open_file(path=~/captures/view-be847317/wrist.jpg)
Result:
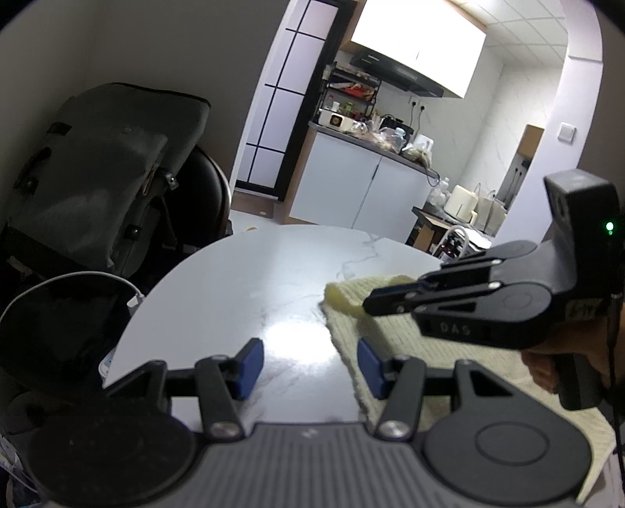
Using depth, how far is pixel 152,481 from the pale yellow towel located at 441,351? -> 0.8 feet.
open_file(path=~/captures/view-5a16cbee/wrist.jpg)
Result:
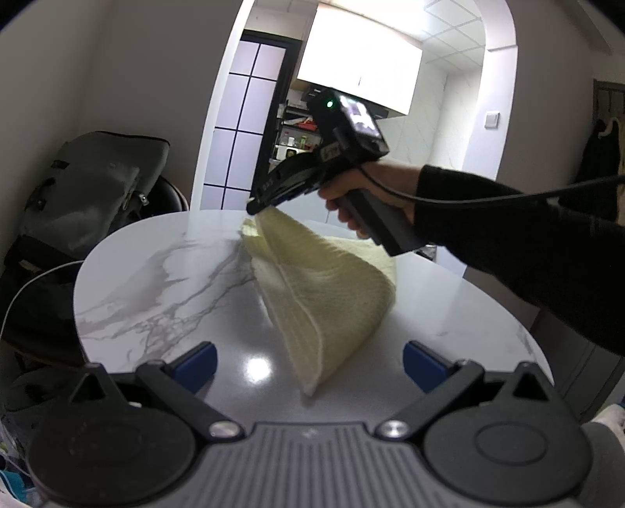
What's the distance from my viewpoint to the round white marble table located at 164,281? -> 0.8 feet.
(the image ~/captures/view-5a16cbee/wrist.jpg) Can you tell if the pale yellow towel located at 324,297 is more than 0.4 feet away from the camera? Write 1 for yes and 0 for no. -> 1
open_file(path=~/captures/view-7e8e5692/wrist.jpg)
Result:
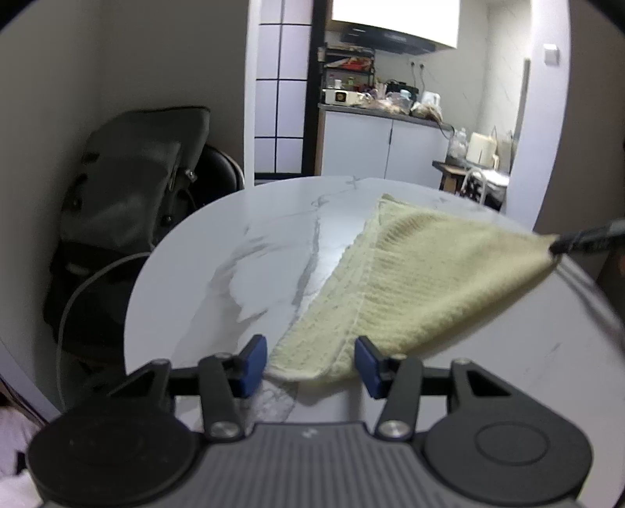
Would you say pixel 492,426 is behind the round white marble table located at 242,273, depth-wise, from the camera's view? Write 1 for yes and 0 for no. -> 0
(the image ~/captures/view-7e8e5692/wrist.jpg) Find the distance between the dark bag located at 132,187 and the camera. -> 1.7 feet.
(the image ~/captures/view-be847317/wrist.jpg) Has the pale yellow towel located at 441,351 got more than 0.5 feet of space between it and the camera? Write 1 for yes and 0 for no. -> 1
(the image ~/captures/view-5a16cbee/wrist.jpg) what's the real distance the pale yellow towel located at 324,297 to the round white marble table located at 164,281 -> 0.5 feet.
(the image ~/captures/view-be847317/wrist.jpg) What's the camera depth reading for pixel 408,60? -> 5.1 feet.
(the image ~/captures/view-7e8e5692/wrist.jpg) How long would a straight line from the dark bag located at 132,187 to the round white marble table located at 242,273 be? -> 1.6 feet.
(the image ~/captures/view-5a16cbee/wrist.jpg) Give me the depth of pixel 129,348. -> 0.5 feet.
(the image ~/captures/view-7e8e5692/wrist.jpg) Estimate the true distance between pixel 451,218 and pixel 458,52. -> 9.0 feet.
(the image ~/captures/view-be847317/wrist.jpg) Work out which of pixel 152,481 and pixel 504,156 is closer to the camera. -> Pixel 152,481.
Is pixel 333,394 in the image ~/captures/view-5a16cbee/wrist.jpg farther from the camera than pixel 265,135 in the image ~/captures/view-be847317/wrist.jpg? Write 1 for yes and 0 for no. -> 0
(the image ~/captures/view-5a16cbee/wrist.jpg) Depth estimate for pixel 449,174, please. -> 0.7 feet.
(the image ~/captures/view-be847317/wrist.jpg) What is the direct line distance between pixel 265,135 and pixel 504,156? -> 6.9 feet.
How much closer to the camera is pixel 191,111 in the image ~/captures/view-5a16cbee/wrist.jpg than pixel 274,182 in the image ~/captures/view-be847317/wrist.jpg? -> 5.7 feet.
